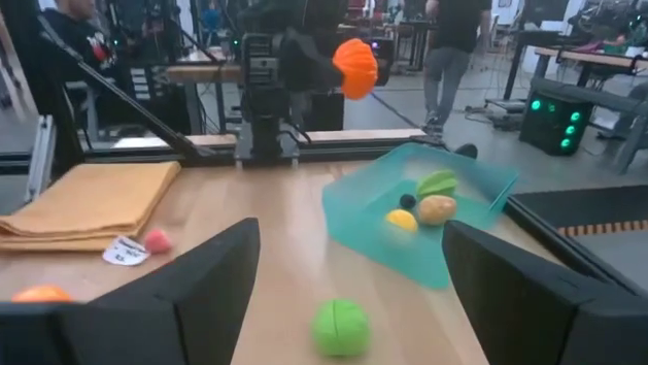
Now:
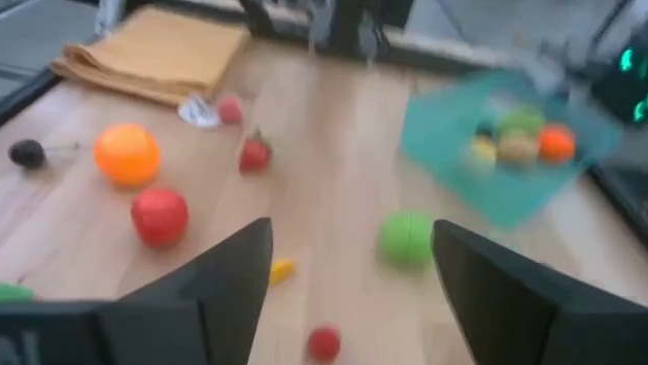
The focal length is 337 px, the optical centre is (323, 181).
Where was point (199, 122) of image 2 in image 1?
[126, 260]
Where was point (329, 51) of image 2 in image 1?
[256, 163]
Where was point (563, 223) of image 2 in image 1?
hidden
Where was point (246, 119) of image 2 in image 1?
[175, 246]
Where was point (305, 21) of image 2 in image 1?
[231, 141]
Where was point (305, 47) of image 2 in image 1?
[233, 165]
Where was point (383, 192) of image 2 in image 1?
[317, 284]
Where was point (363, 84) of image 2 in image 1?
[290, 185]
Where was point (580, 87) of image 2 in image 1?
[510, 135]
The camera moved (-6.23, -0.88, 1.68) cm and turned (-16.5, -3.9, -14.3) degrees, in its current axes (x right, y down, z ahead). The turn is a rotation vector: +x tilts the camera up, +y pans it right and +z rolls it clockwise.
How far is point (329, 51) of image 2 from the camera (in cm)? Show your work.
Same point in image 1: (256, 163)
Lens distortion: small
Corrected for the turn = (256, 163) rotated by (16.5, 3.9, 14.3) degrees = (295, 49)
Parallax in x = 295 - 329 = -34 px
Pixels from centre = 295 - 323 = -28 px
Depth = (focal length * move right - pixels from centre * move ahead) / parallax = (337 * (-6.23) - (-28) * 1.68) / (-34) = (-2099.51 - (-47.04)) / (-34) = -2052.47 / (-34) = 60.4 cm
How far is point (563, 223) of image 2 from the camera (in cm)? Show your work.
Same point in image 1: hidden, so can't triangulate
Depth ~ 39.3 cm
